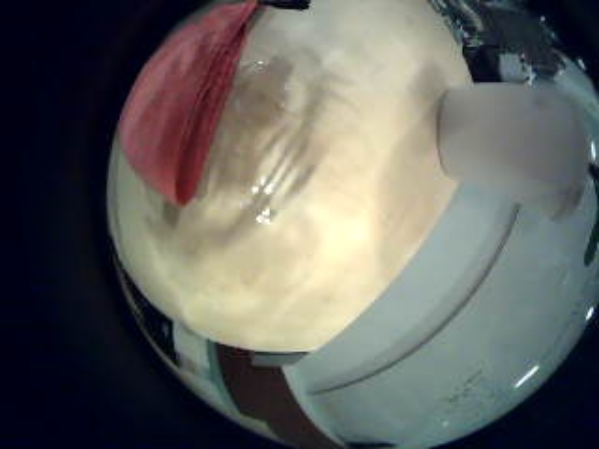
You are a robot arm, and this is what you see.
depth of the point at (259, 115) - 79 mm
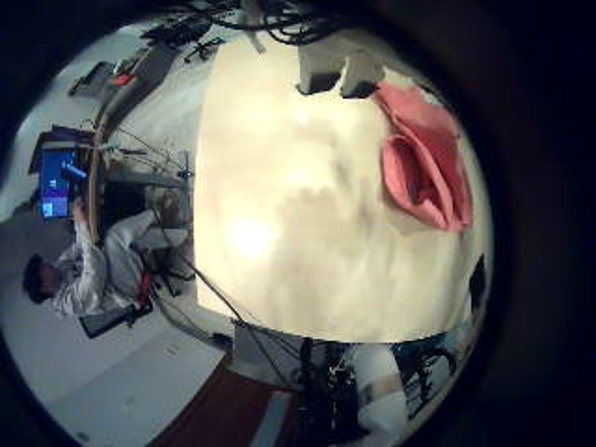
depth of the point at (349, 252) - 174 mm
